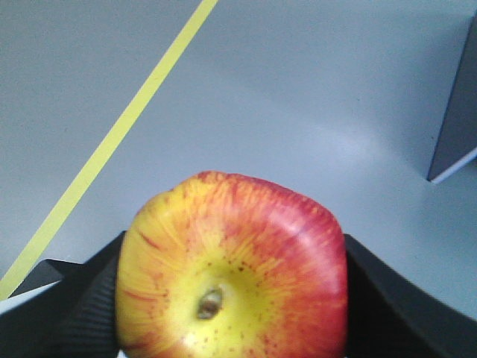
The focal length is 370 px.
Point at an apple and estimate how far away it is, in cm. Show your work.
Location: (232, 265)
Edges: (118, 264), (345, 264)
Apparent span = 345 − 118 = 227 px
Physical span ≈ 5.9 cm
Distance = focal length × physical span / apparent span = 370 × 5.9 / 227 = 9.6 cm
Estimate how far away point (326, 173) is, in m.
1.208
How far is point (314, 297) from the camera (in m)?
0.089
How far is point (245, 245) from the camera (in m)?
0.092
